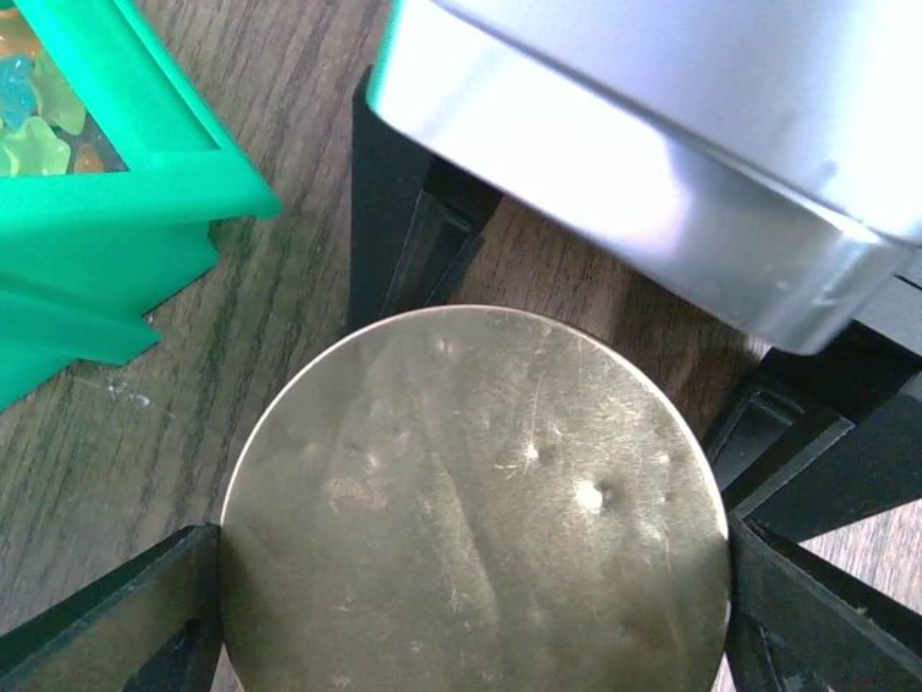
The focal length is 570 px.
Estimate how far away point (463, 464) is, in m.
0.09
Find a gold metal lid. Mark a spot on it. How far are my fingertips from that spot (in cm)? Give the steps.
Where the fingertips would meet: at (470, 556), depth: about 9.5 cm
Gold metal lid: at (471, 505), depth: about 8.8 cm
Forward = object depth - fingertip depth = 8.8 - 9.5 = -0.7 cm
Right of the fingertips: about 0.0 cm
Down from the fingertips: about -1.1 cm
Distance = sqrt(forward^2 + right^2 + down^2) = sqrt((-0.7)^2 + 0.0^2 + (-1.1)^2) = 1.3 cm
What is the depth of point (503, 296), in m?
0.16
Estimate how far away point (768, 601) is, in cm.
7.9
